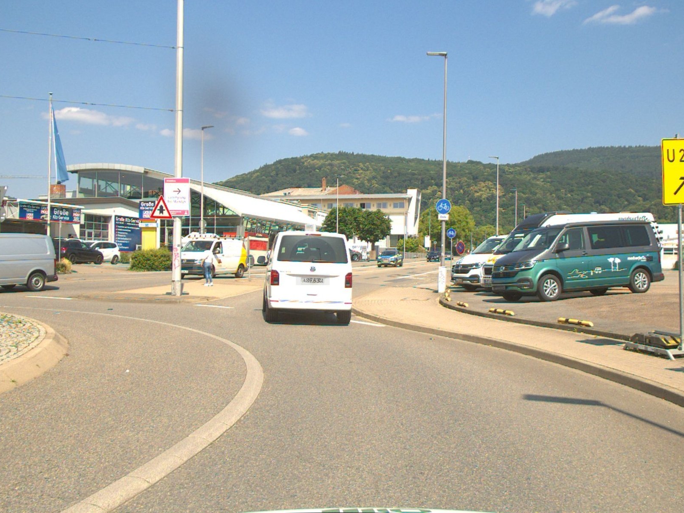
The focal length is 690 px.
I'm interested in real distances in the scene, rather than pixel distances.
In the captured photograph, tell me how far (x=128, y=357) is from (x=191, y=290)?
17519mm

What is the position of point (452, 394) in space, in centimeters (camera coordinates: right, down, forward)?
(121, 145, 764)

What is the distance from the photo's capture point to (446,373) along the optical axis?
902cm

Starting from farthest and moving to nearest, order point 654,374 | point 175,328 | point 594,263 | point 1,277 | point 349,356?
point 1,277
point 594,263
point 175,328
point 349,356
point 654,374

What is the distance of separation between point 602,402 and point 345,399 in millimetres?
2799

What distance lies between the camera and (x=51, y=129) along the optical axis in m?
32.5

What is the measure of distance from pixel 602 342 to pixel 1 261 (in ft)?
64.6

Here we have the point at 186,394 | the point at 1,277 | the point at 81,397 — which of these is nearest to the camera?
the point at 81,397

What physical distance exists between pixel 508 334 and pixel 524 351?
143 centimetres

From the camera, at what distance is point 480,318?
15.5 metres

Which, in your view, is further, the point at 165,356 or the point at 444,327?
the point at 444,327

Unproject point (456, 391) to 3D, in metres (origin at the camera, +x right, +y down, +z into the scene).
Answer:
(1.29, 1.46, 7.81)

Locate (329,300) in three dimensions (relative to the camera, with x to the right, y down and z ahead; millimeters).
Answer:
(-256, 883, 14510)

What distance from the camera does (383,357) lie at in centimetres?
1029

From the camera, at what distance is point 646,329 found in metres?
12.0

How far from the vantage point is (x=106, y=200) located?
57469mm

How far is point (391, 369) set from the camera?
9158 millimetres

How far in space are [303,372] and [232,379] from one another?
3.77 ft

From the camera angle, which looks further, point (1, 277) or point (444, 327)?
point (1, 277)

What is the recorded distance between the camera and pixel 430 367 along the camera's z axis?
374 inches

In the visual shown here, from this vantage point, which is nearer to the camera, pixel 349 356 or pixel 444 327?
pixel 349 356

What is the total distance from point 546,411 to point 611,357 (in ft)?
12.1

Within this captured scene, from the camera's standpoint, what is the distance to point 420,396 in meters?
7.47
